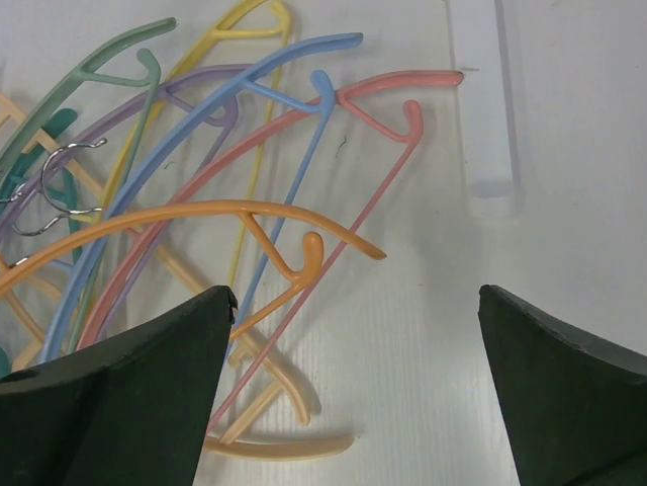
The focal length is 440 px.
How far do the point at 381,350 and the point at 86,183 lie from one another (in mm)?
258

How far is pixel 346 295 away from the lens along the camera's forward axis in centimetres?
29.9

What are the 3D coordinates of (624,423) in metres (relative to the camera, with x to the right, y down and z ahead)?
(0.048, 0.029, 0.065)

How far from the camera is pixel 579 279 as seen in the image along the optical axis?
26.3 cm

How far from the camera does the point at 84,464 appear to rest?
0.243ft

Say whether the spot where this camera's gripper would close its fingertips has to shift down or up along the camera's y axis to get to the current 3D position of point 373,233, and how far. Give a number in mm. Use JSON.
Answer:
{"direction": "up", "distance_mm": 24}

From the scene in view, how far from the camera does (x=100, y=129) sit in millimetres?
345

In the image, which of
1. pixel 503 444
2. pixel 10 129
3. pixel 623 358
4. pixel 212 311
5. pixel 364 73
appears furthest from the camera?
pixel 10 129

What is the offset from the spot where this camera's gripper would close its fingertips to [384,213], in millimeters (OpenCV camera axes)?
(32, -38, 149)

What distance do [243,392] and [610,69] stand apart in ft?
1.082

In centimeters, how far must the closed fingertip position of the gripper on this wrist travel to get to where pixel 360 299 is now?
15.0

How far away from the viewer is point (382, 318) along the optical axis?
29.1cm

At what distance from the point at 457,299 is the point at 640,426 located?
22.3 cm

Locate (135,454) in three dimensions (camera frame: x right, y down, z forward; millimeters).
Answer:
(-37, 42, 90)

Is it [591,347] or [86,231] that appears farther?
[86,231]

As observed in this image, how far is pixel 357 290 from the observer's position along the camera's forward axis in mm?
298

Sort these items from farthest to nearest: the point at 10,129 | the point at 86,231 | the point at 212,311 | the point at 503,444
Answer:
the point at 10,129
the point at 86,231
the point at 503,444
the point at 212,311

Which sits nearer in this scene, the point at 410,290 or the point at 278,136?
the point at 410,290

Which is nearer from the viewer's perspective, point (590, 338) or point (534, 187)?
point (590, 338)

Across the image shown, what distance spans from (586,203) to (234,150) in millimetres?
237

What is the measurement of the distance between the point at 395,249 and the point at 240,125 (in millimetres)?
148

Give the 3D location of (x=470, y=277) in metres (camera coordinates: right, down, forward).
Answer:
(0.097, 0.023, 0.280)

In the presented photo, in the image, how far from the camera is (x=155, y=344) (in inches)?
3.84

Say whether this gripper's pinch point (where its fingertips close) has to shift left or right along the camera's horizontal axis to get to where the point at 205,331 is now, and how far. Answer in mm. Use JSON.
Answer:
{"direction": "left", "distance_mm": 44}

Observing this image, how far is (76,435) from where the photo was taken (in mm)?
72

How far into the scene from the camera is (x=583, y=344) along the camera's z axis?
0.290ft
